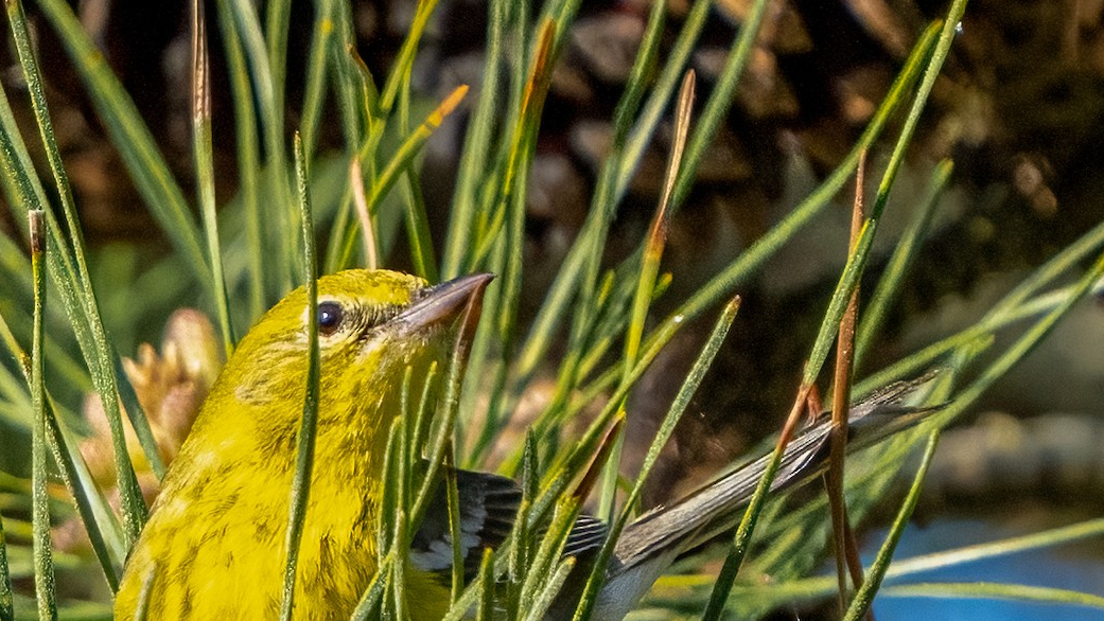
**What depth would a depth sensor at the camera report for the yellow warbler bird at (338, 537)?
A. 16.1 centimeters B. 10.1 centimeters C. 25.8 centimeters**
C. 25.8 centimeters

